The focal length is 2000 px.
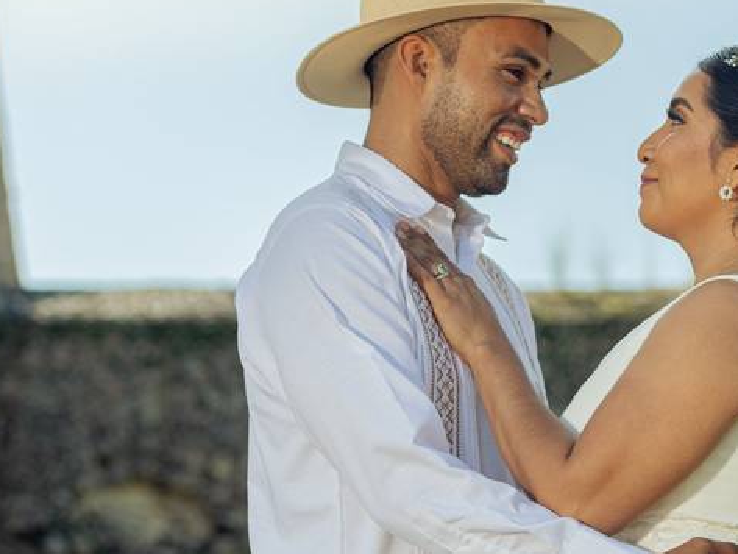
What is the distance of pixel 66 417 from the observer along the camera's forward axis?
9.19m

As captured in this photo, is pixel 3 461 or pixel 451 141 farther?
pixel 3 461

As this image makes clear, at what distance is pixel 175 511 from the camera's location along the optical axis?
29.8 ft

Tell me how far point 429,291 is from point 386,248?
0.32 ft

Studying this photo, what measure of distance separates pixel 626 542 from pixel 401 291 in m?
0.52

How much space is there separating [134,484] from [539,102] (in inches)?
237

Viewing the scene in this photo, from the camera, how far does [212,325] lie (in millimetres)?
9217

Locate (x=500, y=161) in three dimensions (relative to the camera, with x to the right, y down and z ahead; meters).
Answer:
(0.22, -0.20, 3.38)

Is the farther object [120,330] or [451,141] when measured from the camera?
[120,330]

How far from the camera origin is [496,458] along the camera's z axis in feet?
10.5

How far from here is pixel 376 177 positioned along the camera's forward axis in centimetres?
336

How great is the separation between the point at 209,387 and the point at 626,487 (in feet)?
20.9

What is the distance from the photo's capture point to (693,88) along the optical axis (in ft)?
10.8

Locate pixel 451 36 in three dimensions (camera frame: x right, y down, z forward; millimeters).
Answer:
(142, -411, 3435)

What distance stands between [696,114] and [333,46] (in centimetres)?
67

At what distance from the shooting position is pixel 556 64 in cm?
378

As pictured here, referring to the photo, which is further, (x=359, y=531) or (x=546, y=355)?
(x=546, y=355)

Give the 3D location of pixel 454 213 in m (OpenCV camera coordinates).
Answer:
(0.15, -0.11, 3.42)

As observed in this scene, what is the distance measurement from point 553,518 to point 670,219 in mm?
636

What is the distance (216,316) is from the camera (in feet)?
30.3

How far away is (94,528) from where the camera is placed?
29.7 ft
